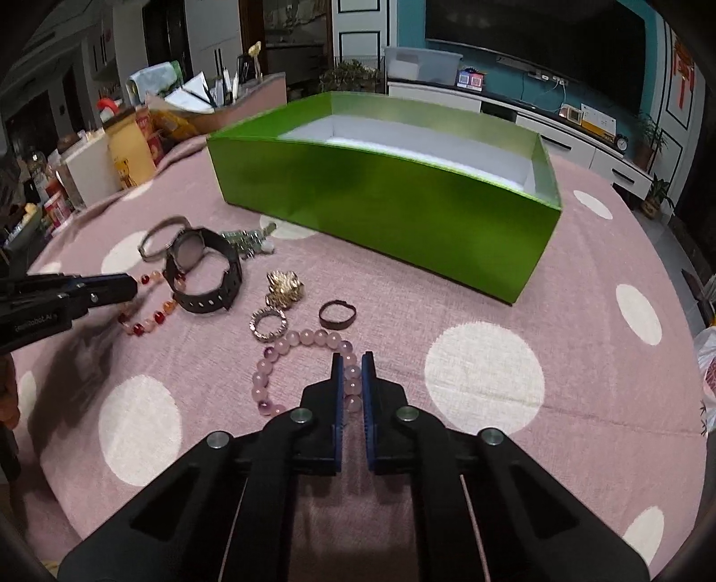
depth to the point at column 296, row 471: 5.9 cm.
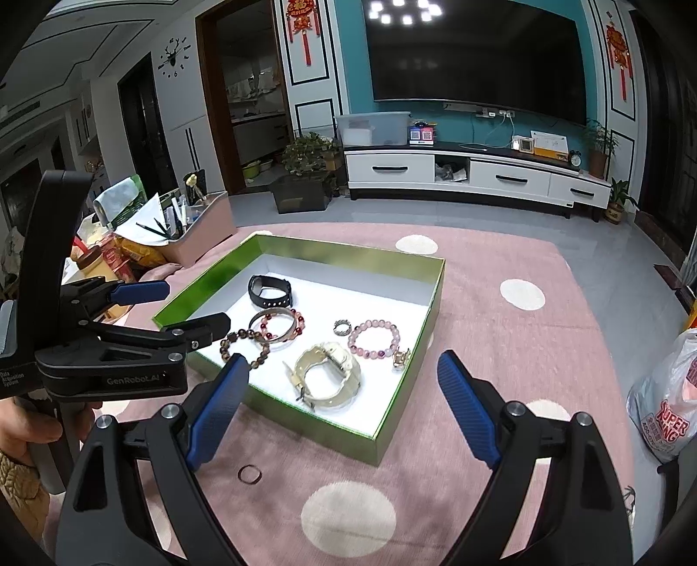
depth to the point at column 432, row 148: 152.0 cm.
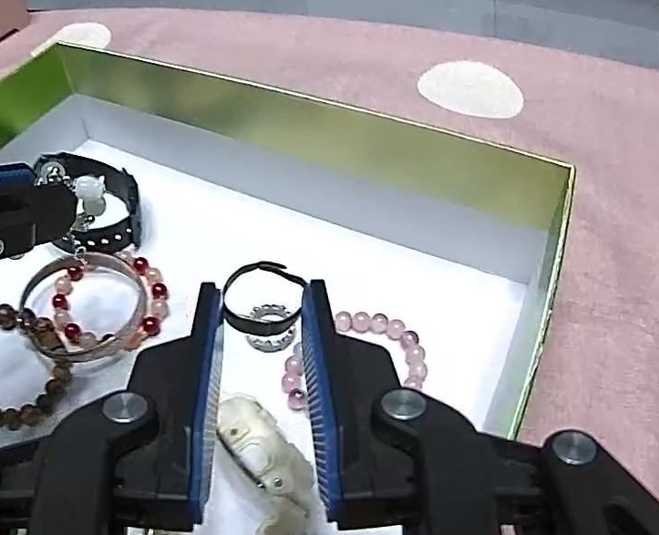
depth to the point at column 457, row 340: 23.8 cm.
